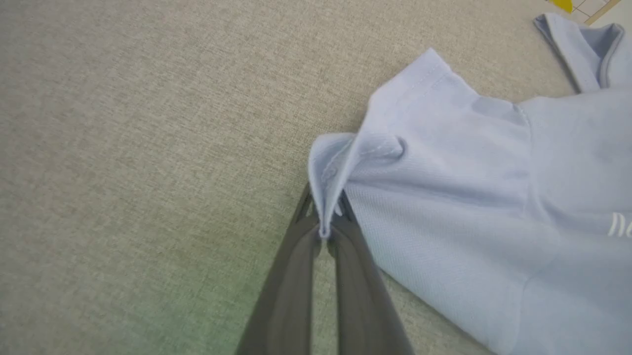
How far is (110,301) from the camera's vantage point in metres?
0.092

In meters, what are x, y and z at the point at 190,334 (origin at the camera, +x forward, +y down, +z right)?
(0.093, 0.066, -0.050)

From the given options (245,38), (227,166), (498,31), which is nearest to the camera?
(227,166)

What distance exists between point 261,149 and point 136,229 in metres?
0.064

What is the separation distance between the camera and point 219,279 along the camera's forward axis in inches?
3.91

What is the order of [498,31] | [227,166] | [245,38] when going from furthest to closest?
[498,31], [245,38], [227,166]

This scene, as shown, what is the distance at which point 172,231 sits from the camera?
4.01 inches

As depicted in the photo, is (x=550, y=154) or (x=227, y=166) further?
(x=550, y=154)

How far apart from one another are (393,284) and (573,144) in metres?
0.149

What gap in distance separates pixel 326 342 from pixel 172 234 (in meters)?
0.079

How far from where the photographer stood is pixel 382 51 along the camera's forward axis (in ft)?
0.498

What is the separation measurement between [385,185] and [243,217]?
2.70 inches

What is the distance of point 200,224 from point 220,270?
0.022 meters

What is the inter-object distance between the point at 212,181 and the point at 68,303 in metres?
0.073

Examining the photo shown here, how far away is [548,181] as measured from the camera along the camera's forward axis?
13.5 centimetres

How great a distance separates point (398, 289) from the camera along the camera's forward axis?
0.111m

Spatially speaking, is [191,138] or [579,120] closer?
[191,138]

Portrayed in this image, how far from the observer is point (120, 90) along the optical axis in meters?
0.118

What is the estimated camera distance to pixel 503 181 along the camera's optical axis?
127mm

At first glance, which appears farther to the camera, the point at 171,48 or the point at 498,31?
the point at 498,31

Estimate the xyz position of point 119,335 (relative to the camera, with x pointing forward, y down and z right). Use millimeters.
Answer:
(90, 66, -78)

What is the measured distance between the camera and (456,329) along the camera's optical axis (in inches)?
4.26

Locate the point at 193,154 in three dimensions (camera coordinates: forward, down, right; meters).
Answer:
(0.113, -0.007, -0.058)
